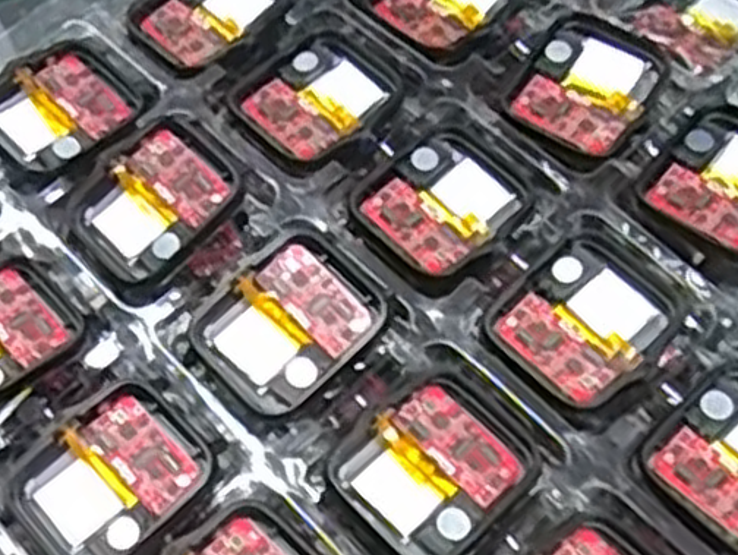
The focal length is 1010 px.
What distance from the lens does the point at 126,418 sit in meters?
0.240

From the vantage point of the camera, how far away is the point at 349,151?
0.918 feet

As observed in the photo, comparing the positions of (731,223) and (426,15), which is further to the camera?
(426,15)

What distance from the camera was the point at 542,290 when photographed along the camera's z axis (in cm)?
26.0

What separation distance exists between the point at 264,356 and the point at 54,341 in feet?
0.180

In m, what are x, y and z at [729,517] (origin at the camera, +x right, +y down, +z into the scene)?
(0.081, 0.054, 0.231)

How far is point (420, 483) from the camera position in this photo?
0.232m

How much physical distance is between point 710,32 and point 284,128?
0.477 feet

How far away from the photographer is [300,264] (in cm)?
25.5

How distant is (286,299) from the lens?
0.827 ft

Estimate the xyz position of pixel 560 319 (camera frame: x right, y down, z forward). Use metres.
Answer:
(0.048, 0.011, 0.257)

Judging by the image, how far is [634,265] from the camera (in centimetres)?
26.3

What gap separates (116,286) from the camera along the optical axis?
264mm

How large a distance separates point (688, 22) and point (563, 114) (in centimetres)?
7.3

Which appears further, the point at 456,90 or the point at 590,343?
the point at 456,90

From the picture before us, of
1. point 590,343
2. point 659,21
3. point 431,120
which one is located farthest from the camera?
point 659,21

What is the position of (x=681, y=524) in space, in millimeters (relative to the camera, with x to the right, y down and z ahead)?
(71, 56, 233)

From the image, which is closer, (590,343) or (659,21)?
(590,343)

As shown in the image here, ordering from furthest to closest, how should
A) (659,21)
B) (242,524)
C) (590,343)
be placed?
1. (659,21)
2. (590,343)
3. (242,524)

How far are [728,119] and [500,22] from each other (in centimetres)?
7.1

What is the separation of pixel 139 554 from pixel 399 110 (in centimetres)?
14.2

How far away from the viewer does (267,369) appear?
24.5 centimetres

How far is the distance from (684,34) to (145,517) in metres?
0.227
